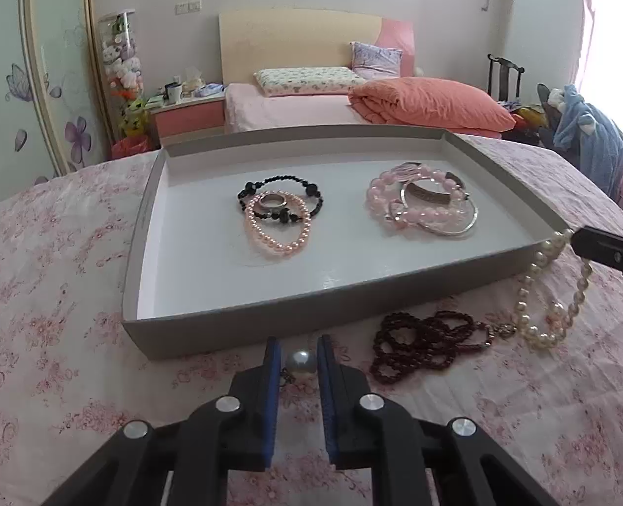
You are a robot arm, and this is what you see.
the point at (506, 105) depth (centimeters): 186.0
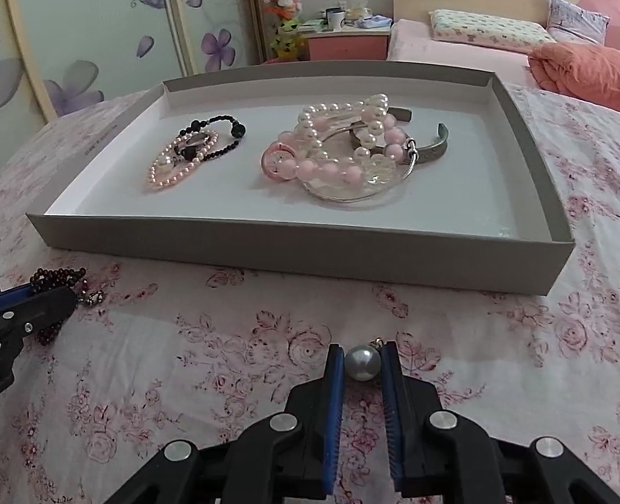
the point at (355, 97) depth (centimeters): 27.2
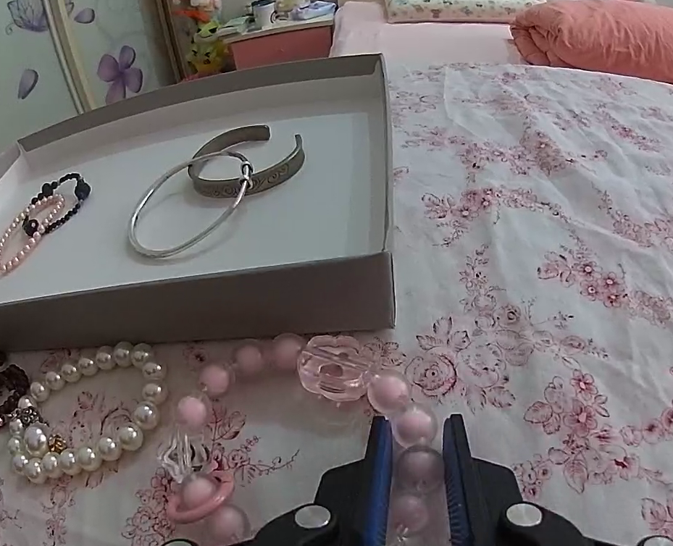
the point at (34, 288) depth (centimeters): 20.7
